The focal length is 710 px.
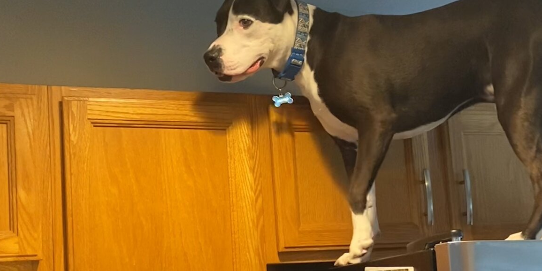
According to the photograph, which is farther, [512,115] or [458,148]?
[458,148]

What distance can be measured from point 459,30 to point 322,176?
512 mm

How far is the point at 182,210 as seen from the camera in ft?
5.47

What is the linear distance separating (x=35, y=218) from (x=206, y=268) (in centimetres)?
40

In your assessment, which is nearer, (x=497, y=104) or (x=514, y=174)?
(x=497, y=104)

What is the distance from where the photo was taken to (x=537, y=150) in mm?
1322

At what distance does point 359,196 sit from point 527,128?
1.18 ft

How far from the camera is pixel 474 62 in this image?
57.6 inches

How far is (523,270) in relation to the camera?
1015mm

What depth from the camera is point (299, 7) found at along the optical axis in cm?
161

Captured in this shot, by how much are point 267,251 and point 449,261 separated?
76 cm

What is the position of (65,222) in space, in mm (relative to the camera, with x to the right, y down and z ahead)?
(-458, 193, 1587)

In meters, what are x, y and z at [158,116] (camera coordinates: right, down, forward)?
(-0.27, -0.04, 1.69)

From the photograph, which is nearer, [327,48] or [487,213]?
[327,48]

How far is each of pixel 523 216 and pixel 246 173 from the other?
796 millimetres

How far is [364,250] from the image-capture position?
147cm

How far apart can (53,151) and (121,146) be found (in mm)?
152

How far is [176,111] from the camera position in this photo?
1.71 m

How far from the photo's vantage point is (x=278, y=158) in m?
1.75

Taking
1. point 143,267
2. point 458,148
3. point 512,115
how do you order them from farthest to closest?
point 458,148
point 143,267
point 512,115

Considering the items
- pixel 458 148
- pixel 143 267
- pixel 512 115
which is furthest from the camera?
pixel 458 148

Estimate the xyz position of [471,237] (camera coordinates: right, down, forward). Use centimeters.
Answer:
(53, 27, 187)

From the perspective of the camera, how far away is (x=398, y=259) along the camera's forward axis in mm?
1165
